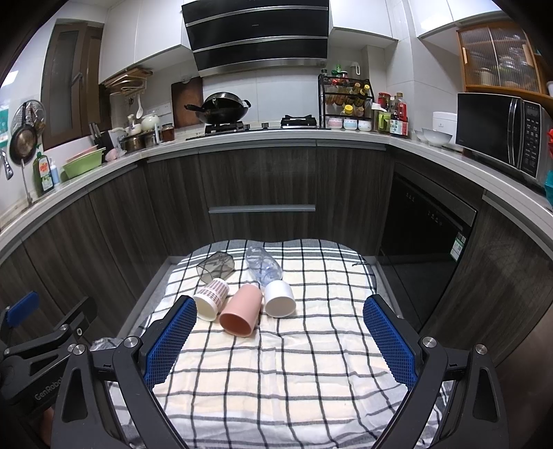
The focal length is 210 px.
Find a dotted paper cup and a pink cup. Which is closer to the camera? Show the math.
Dotted paper cup: pixel (212, 299), depth ≈ 44.1 cm
Pink cup: pixel (242, 313), depth ≈ 39.8 cm
Compare the depths: 39.8 < 44.1
Closer: pink cup
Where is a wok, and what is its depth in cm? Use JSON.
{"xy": [223, 111], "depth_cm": 103.4}
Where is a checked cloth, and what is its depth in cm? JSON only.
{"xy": [294, 373], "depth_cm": 34.1}
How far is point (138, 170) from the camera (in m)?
0.987
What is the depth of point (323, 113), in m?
1.193
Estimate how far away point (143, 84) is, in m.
1.099
